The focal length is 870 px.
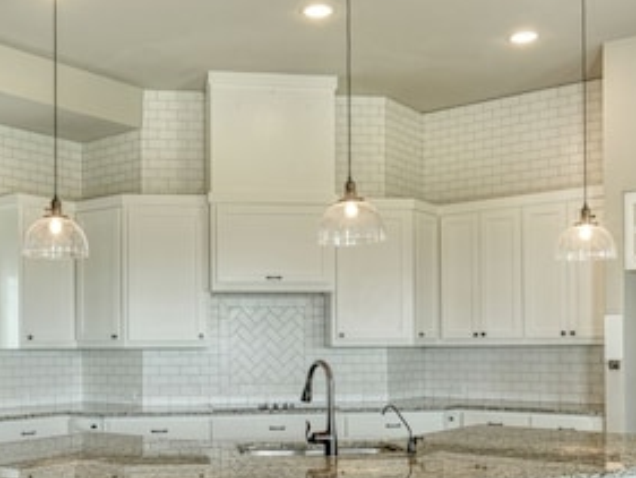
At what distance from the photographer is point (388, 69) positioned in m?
6.46

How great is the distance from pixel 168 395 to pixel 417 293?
2.08 metres

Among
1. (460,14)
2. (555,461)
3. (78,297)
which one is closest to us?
(555,461)

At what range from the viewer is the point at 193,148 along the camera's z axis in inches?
270

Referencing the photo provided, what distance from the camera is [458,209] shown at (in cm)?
696

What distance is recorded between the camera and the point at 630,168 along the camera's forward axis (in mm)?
5913

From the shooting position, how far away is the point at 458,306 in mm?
6879

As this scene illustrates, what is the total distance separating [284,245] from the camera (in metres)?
6.42

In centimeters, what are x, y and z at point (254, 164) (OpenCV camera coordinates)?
(-48, -54, 649)

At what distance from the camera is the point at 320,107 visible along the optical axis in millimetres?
6674

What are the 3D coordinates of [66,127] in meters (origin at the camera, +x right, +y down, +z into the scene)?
(-1.93, -0.84, 6.69)

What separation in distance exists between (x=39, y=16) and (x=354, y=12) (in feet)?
6.27

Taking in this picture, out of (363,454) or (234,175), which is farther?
(234,175)

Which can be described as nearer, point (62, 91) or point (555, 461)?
point (555, 461)

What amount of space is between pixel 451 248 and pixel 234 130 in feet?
6.36

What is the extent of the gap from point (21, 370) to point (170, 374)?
3.74 feet

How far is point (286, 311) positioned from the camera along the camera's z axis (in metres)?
6.77

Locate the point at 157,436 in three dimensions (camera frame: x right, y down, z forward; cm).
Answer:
(-114, 139, 597)

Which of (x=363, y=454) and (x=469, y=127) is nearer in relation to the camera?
(x=363, y=454)

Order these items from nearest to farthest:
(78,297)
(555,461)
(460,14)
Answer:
1. (555,461)
2. (460,14)
3. (78,297)

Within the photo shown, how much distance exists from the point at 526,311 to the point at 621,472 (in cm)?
337

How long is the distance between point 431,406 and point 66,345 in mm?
2799

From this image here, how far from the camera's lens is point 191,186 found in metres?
6.79
